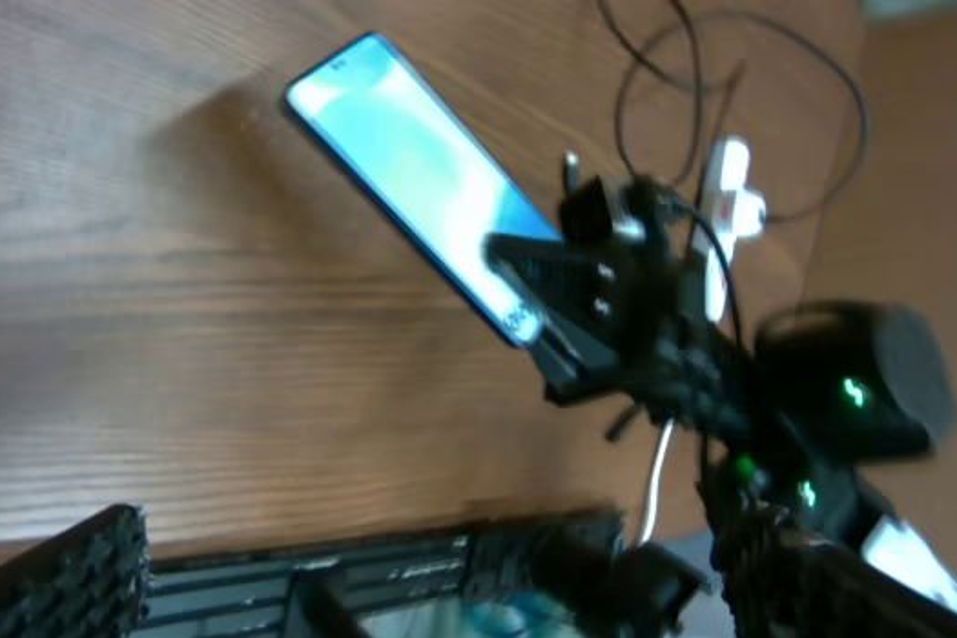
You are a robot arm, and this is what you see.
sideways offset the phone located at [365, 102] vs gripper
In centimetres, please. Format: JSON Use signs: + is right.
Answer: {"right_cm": -2}
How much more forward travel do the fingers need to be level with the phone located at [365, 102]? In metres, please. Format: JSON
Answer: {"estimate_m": 0.21}
